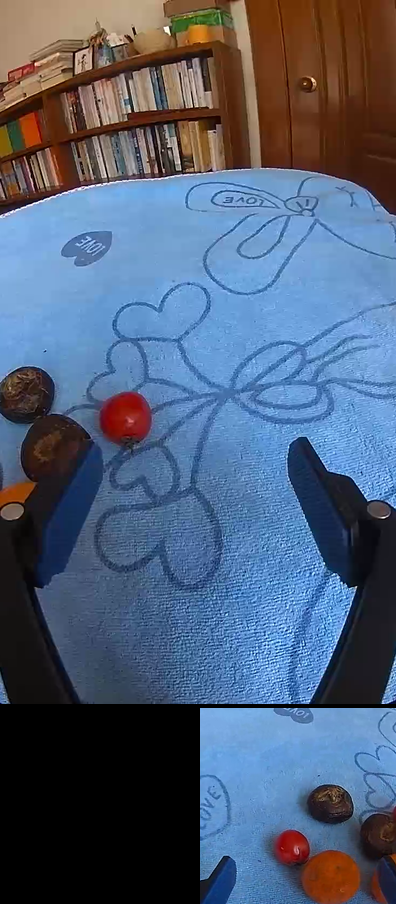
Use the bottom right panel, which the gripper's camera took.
What gripper opening do I need for the red tomato located at (x=291, y=846)? Answer in a sentence.

To fit around the red tomato located at (x=291, y=846), the fingers should spread 2.7 cm.

How far off is the blue cloth located at (x=237, y=739) from whoever took this picture? Answer in a sentence.

From the lens, the blue cloth located at (x=237, y=739) is about 26.8 cm away.

Camera distance of the red tomato located at (x=291, y=846)? Answer in a sentence.

The picture puts the red tomato located at (x=291, y=846) at a depth of 15.5 cm.

